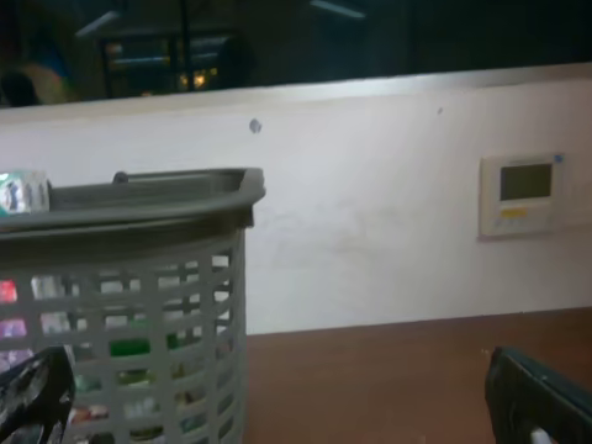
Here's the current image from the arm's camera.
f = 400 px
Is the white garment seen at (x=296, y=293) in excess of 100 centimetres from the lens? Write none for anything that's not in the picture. none
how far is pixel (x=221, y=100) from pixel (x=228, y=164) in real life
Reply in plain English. Around 10.1 centimetres, point to point.
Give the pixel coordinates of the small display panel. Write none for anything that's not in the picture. (x=526, y=191)
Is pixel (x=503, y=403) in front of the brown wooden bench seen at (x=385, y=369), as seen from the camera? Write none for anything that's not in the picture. yes
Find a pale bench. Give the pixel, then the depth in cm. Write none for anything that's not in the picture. none
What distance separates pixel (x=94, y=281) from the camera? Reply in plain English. About 23.3 centimetres.
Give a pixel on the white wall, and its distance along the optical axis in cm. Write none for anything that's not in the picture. (x=360, y=211), 62.6 centimetres
